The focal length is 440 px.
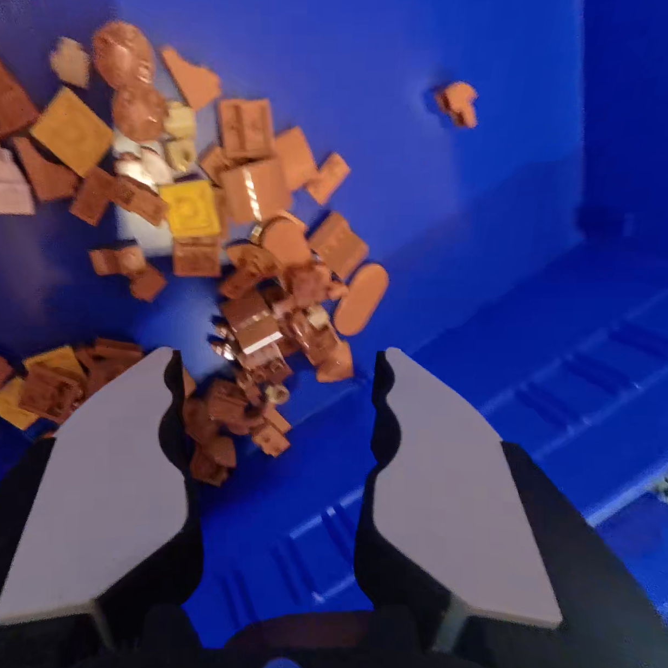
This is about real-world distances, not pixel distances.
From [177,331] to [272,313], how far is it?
3.7 cm

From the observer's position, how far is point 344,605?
14.2 cm

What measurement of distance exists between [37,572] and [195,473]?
13.1 centimetres

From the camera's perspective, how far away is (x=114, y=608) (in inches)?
2.18

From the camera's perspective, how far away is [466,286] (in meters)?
0.220

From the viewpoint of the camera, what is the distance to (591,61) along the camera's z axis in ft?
0.644

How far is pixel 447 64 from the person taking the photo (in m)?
0.174

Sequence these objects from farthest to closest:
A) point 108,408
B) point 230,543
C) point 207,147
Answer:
point 230,543, point 207,147, point 108,408

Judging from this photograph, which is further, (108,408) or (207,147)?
(207,147)

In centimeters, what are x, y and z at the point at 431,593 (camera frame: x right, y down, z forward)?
(1.4, 3.9, 6.3)

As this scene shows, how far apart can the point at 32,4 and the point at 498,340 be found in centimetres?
19.7

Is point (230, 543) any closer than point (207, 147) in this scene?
No

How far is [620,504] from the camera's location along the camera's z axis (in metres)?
0.151

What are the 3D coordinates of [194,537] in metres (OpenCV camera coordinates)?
(-0.023, 0.034, 0.067)

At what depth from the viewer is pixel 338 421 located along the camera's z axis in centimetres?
20.1

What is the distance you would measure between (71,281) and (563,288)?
0.208 m

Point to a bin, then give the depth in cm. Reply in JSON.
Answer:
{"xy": [380, 1], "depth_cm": 15.5}

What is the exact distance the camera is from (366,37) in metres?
0.156
